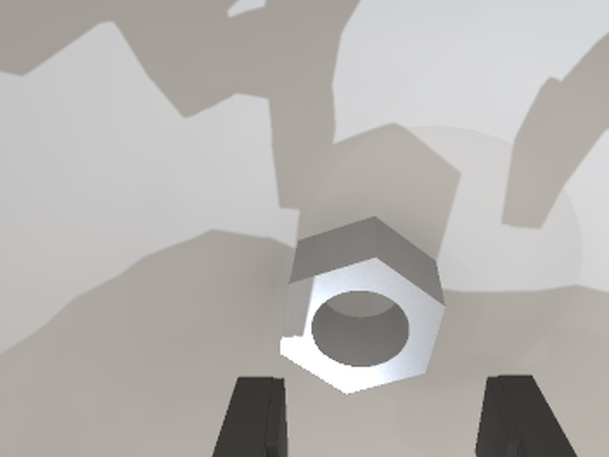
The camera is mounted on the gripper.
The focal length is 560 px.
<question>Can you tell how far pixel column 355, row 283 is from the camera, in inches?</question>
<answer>4.4 in</answer>
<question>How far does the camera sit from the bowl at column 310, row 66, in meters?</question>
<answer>0.098 m</answer>
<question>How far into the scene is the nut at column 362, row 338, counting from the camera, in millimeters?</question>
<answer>130 mm</answer>
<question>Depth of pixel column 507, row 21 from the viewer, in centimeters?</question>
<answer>8.8 cm</answer>
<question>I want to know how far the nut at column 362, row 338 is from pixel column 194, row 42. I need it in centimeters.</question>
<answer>7.7 cm</answer>
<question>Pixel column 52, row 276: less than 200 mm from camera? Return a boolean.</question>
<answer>true</answer>
